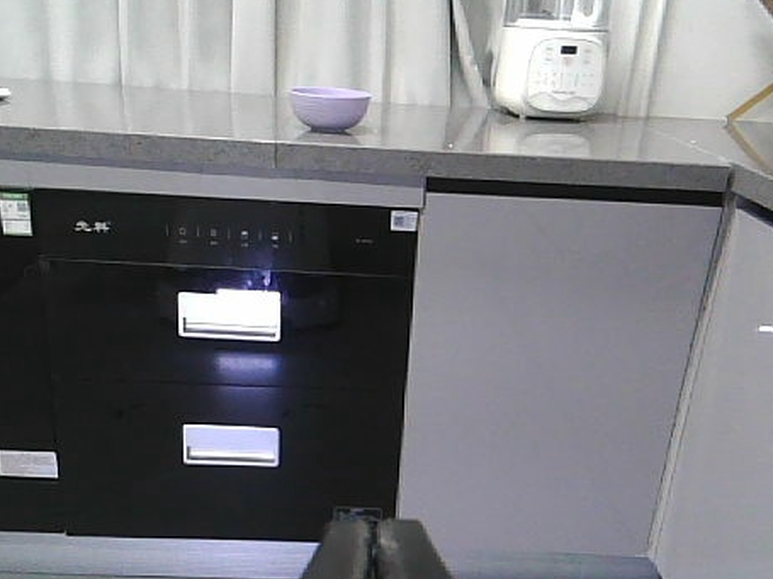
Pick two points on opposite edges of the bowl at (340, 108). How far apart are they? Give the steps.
Real size ≈ 11.3 cm
Opposite edges: (293, 108), (366, 108)
Apparent size = 366 - 293 = 73 px
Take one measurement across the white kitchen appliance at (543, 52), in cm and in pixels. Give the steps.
Real size ≈ 20.7 cm
Opposite edges: (498, 50), (605, 56)
Apparent size = sqrt((605 - 498)^2 + (56 - 50)^2) = 107 px
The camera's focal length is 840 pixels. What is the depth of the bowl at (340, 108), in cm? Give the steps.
Distance from the camera = focal length * real size / apparent size = 840 * 11.3 / 73 = 130.0 cm
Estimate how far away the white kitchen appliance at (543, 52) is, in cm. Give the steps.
Distance from the camera = focal length * real size / apparent size = 840 * 20.7 / 107 = 162.5 cm
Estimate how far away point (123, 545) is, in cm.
153.1
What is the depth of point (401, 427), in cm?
144.0
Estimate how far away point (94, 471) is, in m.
1.46
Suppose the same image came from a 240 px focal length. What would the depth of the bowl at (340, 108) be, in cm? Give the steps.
Distance from the camera = focal length * real size / apparent size = 240 * 11.3 / 73 = 37.2 cm
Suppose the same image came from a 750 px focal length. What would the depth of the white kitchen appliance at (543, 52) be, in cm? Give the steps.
Distance from the camera = focal length * real size / apparent size = 750 * 20.7 / 107 = 145.1 cm
